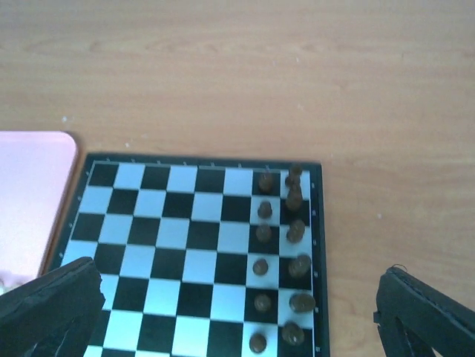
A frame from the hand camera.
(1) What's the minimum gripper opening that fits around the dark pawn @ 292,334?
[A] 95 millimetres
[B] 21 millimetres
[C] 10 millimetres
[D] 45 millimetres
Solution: [B] 21 millimetres
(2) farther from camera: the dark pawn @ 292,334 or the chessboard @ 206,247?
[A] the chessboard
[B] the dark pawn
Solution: [A] the chessboard
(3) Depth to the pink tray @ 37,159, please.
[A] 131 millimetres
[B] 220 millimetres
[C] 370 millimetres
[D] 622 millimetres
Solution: [C] 370 millimetres
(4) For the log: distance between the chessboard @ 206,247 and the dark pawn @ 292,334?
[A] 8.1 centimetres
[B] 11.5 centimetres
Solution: [B] 11.5 centimetres
